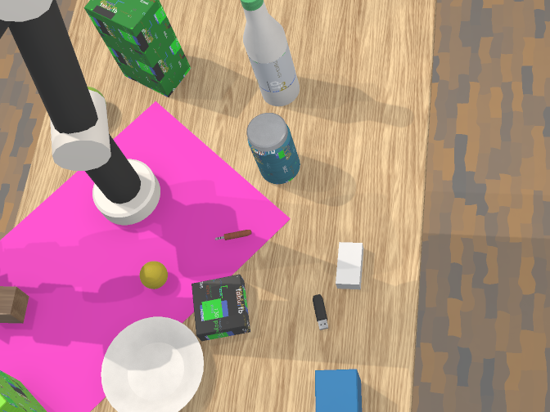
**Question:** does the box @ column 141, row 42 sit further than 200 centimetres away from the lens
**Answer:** No.

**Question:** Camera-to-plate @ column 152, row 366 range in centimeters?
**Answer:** 115 centimetres.

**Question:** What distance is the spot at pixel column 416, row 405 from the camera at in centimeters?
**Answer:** 200 centimetres.

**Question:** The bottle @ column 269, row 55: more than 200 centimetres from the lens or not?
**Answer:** No.

